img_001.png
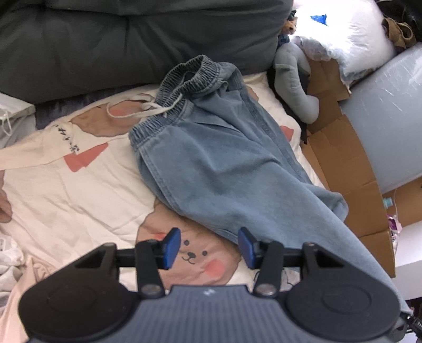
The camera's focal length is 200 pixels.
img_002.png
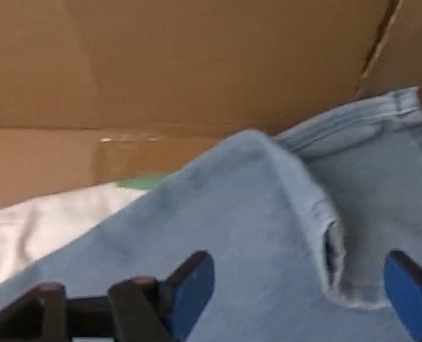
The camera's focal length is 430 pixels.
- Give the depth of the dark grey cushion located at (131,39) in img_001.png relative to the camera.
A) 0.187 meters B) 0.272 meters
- B
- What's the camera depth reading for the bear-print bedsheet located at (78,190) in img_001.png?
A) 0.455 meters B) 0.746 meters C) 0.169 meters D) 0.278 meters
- D
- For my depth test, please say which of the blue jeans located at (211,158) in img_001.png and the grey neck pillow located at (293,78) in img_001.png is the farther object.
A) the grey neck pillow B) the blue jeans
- A
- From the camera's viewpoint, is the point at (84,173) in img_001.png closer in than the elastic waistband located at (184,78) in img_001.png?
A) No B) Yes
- B
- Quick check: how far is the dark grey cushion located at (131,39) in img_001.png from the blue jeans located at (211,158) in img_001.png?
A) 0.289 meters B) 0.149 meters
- A
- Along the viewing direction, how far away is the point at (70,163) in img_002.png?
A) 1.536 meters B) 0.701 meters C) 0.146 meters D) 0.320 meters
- D
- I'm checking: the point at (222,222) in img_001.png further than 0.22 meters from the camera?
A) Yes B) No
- A
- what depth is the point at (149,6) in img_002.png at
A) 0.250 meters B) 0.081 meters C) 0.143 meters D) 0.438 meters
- A
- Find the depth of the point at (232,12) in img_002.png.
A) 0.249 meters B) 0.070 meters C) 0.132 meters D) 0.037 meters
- A
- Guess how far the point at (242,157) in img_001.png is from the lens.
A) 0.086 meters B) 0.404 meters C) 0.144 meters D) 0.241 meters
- B
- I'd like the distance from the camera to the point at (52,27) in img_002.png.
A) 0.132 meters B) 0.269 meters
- B
